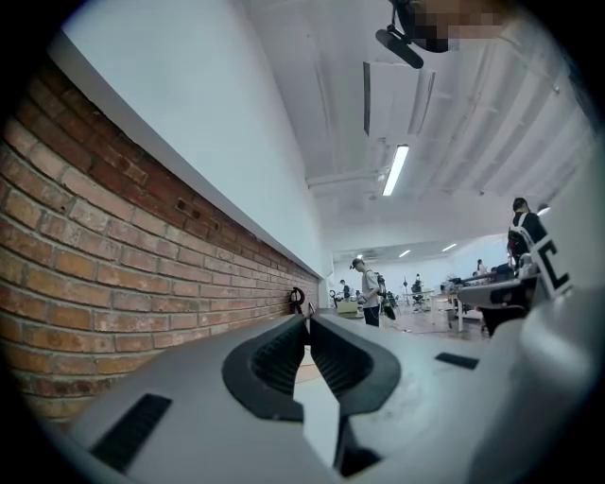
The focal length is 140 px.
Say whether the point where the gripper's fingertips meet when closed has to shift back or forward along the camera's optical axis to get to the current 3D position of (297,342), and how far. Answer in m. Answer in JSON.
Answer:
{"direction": "back", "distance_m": 0.018}

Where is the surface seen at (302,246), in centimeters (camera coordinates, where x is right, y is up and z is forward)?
(-2.7, -3.9, 162.3)

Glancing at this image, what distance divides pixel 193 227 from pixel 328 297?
3.242 metres

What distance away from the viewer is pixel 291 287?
150.9cm

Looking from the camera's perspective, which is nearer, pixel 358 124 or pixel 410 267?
pixel 358 124

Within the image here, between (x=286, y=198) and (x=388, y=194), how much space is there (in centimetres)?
246.3

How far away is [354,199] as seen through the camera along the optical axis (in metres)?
3.350

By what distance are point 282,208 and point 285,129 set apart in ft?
3.416

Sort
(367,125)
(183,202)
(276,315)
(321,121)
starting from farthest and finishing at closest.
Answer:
(321,121), (367,125), (276,315), (183,202)

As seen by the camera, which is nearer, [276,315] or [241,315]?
[241,315]

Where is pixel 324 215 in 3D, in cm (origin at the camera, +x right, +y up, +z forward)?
(53.8, 77.1, 385.4)

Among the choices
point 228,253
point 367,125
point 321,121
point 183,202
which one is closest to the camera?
point 183,202

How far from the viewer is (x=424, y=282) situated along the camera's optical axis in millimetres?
4675

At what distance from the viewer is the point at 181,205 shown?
0.418 meters

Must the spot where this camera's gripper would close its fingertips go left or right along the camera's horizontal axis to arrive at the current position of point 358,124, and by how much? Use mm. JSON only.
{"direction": "right", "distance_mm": 750}

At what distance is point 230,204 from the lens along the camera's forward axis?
53.0 cm

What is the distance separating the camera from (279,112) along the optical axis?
1156 millimetres

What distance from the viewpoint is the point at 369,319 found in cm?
219.9

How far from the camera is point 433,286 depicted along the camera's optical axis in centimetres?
448.1

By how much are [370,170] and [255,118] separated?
1833mm

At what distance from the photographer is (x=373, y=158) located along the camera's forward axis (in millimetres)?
2157

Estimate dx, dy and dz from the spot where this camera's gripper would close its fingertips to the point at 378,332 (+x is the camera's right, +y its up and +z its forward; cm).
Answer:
(3.5, 0.1, -4.1)

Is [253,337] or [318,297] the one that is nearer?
[253,337]

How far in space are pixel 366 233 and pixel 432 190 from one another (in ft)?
7.248

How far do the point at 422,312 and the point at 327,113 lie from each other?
21.375 ft

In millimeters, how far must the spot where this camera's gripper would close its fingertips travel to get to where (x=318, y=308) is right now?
3173

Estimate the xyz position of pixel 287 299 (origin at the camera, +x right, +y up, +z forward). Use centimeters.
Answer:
(-17.5, -56.6, 135.8)
